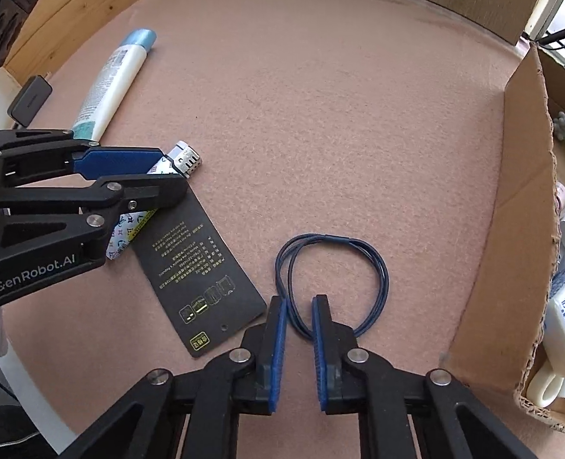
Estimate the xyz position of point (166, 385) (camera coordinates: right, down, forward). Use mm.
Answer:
(-34, 45, 63)

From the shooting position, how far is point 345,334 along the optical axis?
9.1cm

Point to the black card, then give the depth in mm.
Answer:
[197, 277], 135 mm

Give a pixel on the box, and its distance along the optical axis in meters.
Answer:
(509, 238), 0.100 meters

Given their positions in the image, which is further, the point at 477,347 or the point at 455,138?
the point at 455,138

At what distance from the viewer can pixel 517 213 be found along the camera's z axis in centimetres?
9.9

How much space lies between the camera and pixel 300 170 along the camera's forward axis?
0.148 metres

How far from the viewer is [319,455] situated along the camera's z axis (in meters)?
0.101

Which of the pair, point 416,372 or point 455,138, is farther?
point 455,138

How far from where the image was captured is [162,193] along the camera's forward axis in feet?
0.426

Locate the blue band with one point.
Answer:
[332, 281]

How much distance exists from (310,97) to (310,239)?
99 millimetres

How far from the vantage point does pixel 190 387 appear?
0.068 meters

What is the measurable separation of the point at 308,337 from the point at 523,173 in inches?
5.86

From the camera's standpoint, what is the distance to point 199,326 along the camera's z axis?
4.99 inches

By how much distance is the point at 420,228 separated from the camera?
5.20 inches

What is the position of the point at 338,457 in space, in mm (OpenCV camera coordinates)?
(27, 119, 99)

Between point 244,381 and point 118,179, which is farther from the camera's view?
point 118,179

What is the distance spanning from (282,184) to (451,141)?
118 millimetres

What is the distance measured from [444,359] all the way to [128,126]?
10.43 inches
